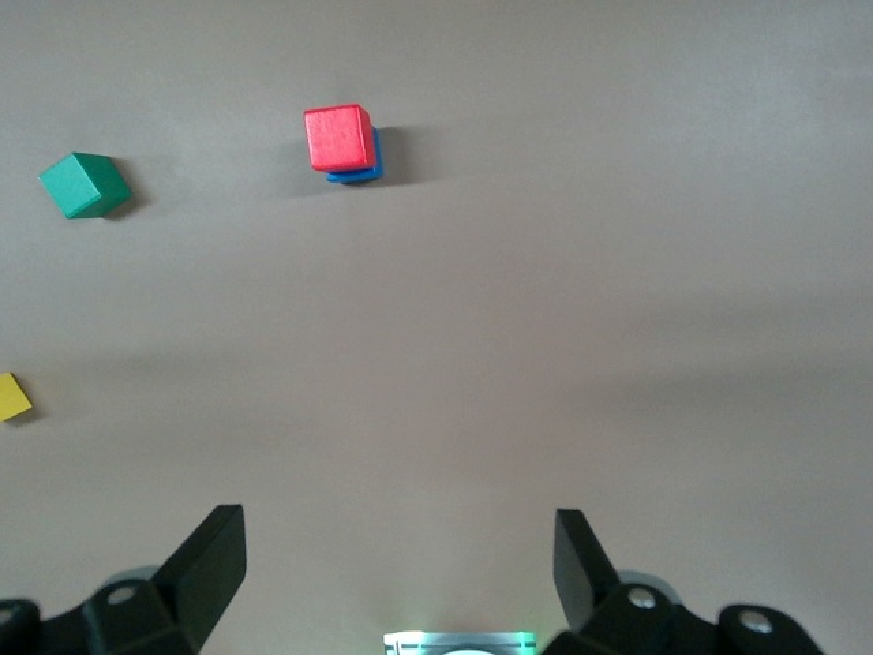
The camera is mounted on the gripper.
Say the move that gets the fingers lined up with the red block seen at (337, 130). Move the gripper 7.4 cm to the left and 19.6 cm up.
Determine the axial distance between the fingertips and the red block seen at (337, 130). 31.5 cm.
